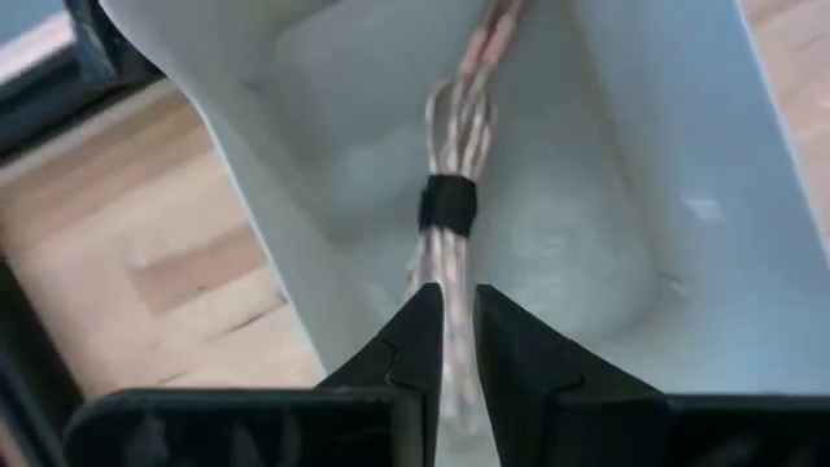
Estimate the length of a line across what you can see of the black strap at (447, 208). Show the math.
Physical size ≈ 2.2 cm
Edge pixels: (445, 228), (453, 176)
Size in pixels = √((453 − 445)² + (228 − 176)²) = 53 px
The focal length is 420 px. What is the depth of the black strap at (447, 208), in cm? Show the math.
Distance = focal length × physical size ÷ size in pixels = 420 × 2.2 ÷ 53 = 17.4 cm
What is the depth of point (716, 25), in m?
0.10
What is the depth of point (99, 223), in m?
0.20
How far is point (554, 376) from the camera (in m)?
0.06
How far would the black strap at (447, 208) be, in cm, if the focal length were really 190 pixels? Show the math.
Distance = focal length × physical size ÷ size in pixels = 190 × 2.2 ÷ 53 = 7.9 cm
